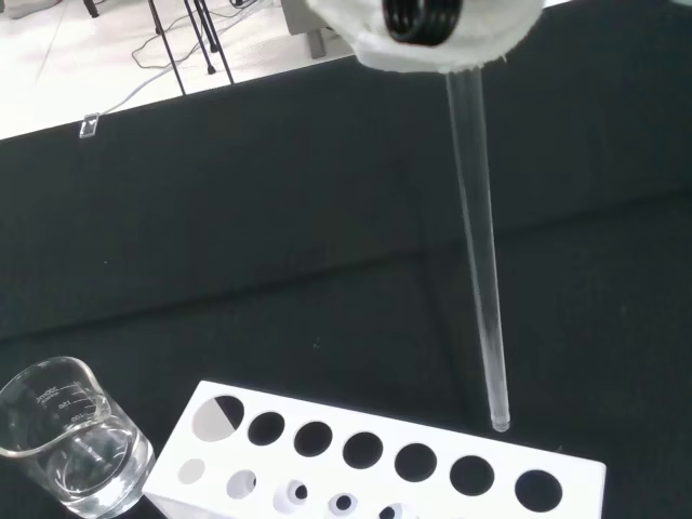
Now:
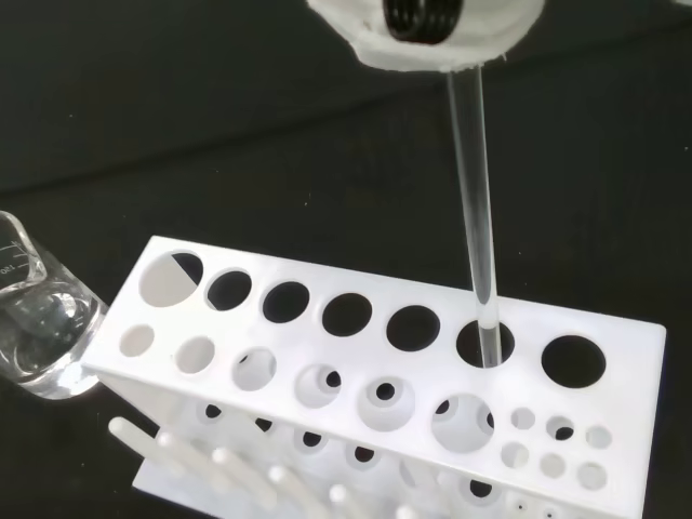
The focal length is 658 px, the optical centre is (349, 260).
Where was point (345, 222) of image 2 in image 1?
[348, 364]
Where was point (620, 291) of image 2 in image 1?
[575, 430]
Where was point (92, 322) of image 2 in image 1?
[132, 452]
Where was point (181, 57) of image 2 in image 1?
[204, 216]
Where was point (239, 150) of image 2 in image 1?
[256, 299]
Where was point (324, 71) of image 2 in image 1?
[328, 233]
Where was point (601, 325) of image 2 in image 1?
[559, 463]
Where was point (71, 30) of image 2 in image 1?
[106, 188]
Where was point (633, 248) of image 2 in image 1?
[584, 393]
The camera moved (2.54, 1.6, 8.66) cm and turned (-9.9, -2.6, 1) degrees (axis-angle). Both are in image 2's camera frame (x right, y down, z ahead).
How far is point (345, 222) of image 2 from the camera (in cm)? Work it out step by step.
Match in image 1: (348, 364)
Lens distortion: small
Without the rotation = (348, 364) rotated by (9.9, 2.6, -1) degrees = (379, 249)
Parallax in x = 379 - 345 = 34 px
Pixels from centre = 379 - 349 = 30 px
Depth = (focal length · move right - pixels from centre · move ahead) / parallax = (658 · 2.54 - 30 · 8.66) / 34 = (1671.32 - 259.8) / 34 = 1411.52 / 34 = 41.5 cm
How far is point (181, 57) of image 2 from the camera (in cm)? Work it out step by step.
Match in image 1: (204, 216)
Lens distortion: small
Without the rotation = (204, 216) rotated by (9.9, 2.6, -1) degrees = (230, 103)
Parallax in x = 230 - 181 = 49 px
Pixels from centre = 230 - 349 = -119 px
Depth = (focal length · move right - pixels from centre · move ahead) / parallax = (658 · 2.54 - (-119) · 8.66) / 49 = (1671.32 - (-1030.54)) / 49 = 2701.86 / 49 = 55.1 cm
